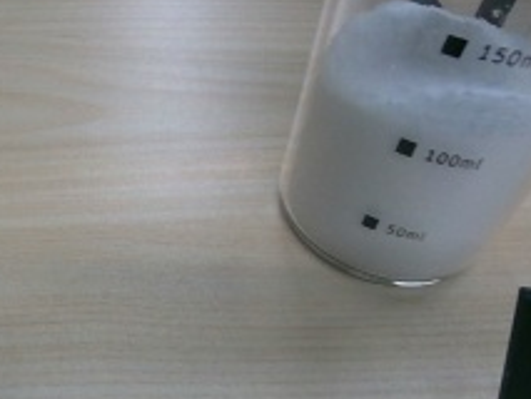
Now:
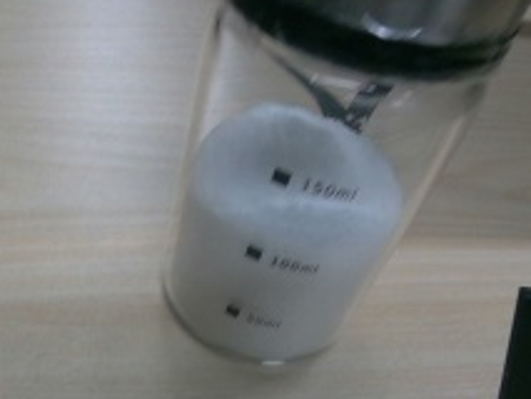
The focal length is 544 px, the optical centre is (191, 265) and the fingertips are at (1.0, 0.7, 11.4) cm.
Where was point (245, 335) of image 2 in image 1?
[382, 250]
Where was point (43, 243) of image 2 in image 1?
[151, 166]
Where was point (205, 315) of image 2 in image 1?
[336, 229]
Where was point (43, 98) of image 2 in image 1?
[137, 28]
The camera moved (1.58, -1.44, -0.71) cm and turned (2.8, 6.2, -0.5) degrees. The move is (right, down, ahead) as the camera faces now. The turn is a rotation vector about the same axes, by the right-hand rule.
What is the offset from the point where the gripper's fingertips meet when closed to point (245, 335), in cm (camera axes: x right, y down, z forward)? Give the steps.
Match in image 1: (382, 250)
Lens distortion: small
With the camera's turn undone = (382, 250) rotated by (-2.8, -6.2, 0.5) degrees = (318, 278)
Disparity in x = 318 - 245 = 73 px
Pixels from centre = 318 - 191 = 127 px
Depth = (focal length × move right - pixels from centre × move ahead) / disparity = (544 × 1.58 - 127 × (-0.71)) / 73 = (859.52 - (-90.17)) / 73 = 949.69 / 73 = 13.0 cm
Right of the camera = (x - centre x) × depth / focal length = (245 - 191) × 13.0 / 544 = 1.3 cm
Down from the camera = (y - centre y) × depth / focal length = (335 - 265) × 13.0 / 544 = 1.7 cm
From the fingertips = (right, down, depth) - fingertips = (1.3, 1.7, 13.0) - (1.0, 0.7, 11.4) = (0.3, 1.0, 1.6) cm
Between the fingers? maybe
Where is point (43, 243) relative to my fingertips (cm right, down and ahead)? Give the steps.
Match in image 1: (151, 166)
Lens distortion: small
With the camera's turn undone = (151, 166) rotated by (-2.8, -6.2, 0.5) degrees = (92, 191)
Disparity in y = 191 - 243 = -52 px
Pixels from centre = 191 - 265 = -74 px
Depth = (focal length × move down - pixels from centre × move ahead) / disparity = (544 × (-1.44) - (-74) × (-0.71)) / (-52) = (-783.36 - 52.54) / (-52) = -835.9 / (-52) = 16.1 cm
Right of the camera = (x - centre x) × depth / focal length = (43 - 191) × 16.1 / 544 = -4.4 cm
Down from the camera = (y - centre y) × depth / focal length = (243 - 265) × 16.1 / 544 = -0.7 cm
From the fingertips = (right, down, depth) - fingertips = (-4.4, -0.7, 16.1) - (1.0, 0.7, 11.4) = (-5.4, -1.4, 4.7) cm
Between the fingers? no
